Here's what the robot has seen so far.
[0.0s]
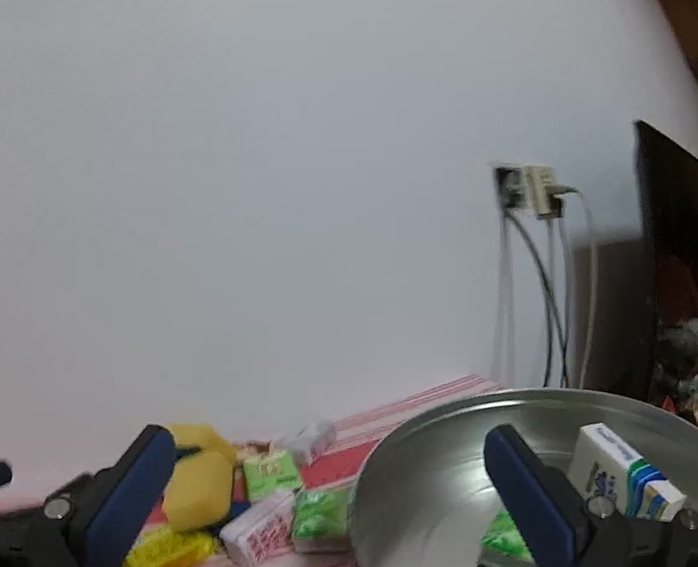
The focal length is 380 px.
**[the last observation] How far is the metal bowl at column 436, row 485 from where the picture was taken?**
approx. 234 millimetres

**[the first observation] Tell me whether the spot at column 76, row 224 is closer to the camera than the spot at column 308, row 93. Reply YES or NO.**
YES

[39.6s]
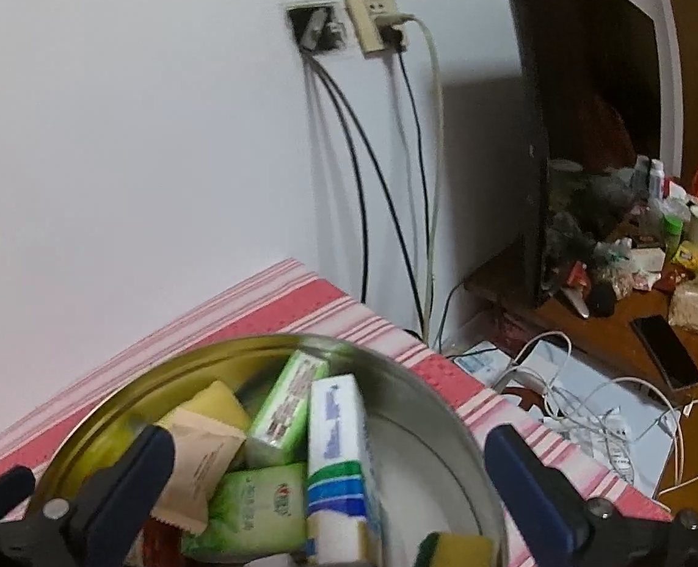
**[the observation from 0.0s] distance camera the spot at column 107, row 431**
approx. 322 millimetres

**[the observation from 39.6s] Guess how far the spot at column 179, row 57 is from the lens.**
approx. 305 millimetres

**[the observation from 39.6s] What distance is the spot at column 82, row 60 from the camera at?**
approx. 247 millimetres

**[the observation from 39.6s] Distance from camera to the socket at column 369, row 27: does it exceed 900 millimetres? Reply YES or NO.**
NO

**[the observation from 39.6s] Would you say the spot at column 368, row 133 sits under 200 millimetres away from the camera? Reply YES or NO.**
NO

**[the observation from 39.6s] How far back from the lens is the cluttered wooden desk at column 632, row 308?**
approx. 506 millimetres

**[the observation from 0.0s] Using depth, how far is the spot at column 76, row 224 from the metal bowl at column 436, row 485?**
approx. 403 millimetres

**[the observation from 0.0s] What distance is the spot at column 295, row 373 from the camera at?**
approx. 407 millimetres

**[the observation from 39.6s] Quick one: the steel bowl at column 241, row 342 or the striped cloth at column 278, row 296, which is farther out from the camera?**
the striped cloth

